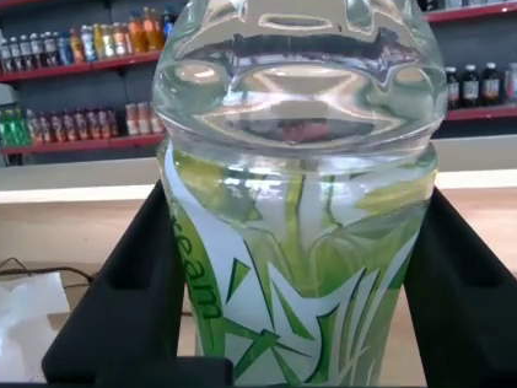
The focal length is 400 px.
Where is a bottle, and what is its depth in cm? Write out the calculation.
Location: (490, 75)
Endpoints: (491, 63), (491, 104)
Apparent size = 104 − 63 = 41 px
True size ≈ 17.0 cm
Distance from the camera = focal length × true size ÷ apparent size = 400 × 17.0 ÷ 41 = 165.9 cm
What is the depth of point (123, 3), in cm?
202.1
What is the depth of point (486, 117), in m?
1.721
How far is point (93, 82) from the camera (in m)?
2.178
